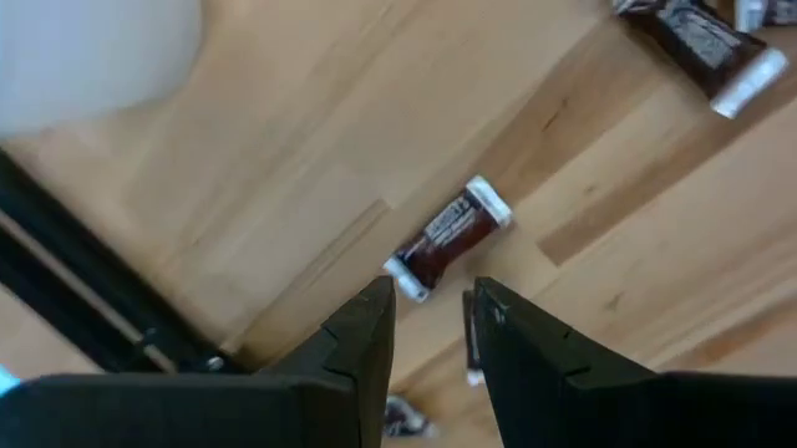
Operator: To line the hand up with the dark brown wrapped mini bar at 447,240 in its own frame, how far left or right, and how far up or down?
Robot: right 1.6 cm, down 3.2 cm
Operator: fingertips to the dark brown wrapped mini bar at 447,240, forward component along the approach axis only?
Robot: 12.2 cm
